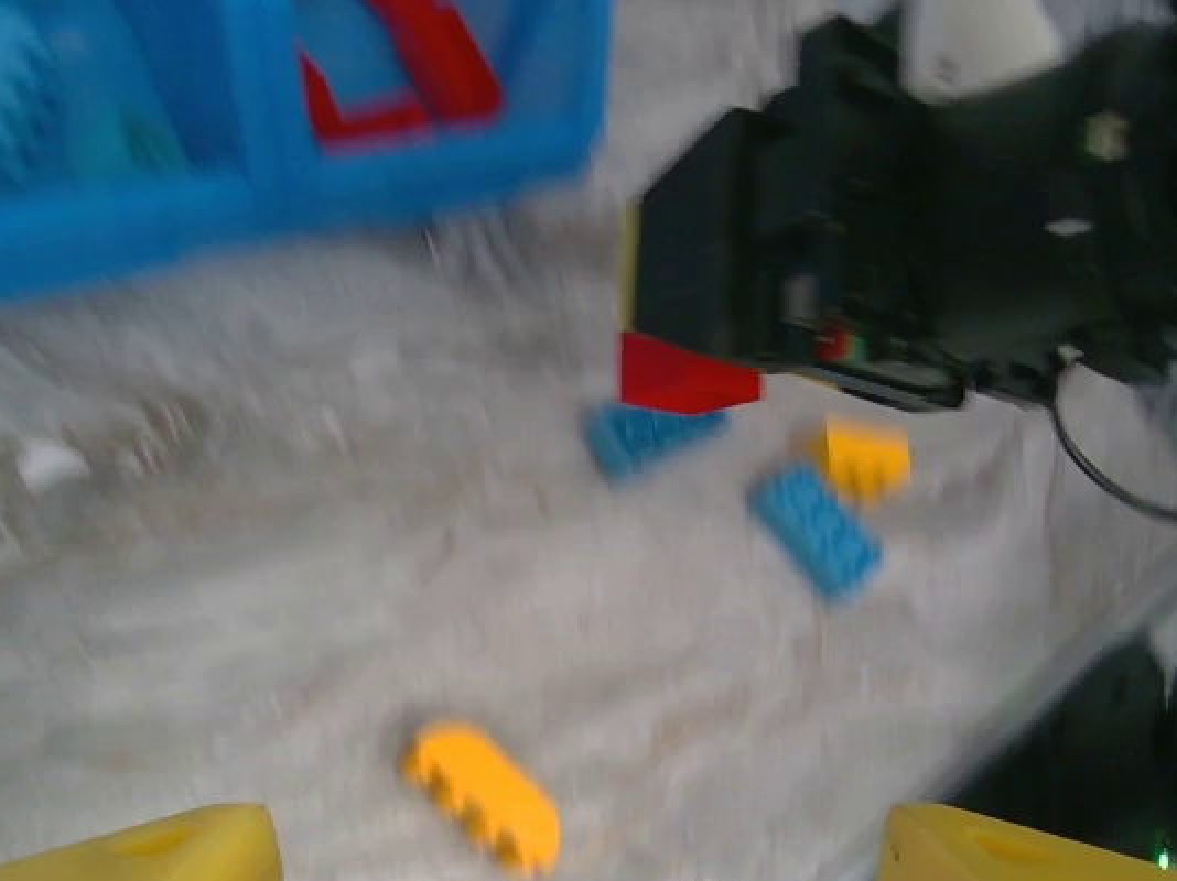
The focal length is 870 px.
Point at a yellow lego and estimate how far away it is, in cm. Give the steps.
Position in the image: (463, 769)
Endpoints: (421, 732), (554, 861)
Span in pixels = sqrt((554 - 421)^2 + (861 - 732)^2) = 185 px
Actual span ≈ 6.4 cm
Distance from the camera = focal length * actual span / span in pixels = 870 * 6.4 / 185 = 30.1 cm
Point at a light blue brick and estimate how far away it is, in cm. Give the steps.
Position in the image: (836, 553)
Endpoints: (772, 478), (864, 585)
Span in pixels = sqrt((864 - 772)^2 + (585 - 478)^2) = 141 px
Actual span ≈ 6.5 cm
Distance from the camera = focal length * actual span / span in pixels = 870 * 6.5 / 141 = 40.1 cm
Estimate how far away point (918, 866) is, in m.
0.08
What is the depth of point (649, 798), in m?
0.35
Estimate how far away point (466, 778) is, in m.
0.30
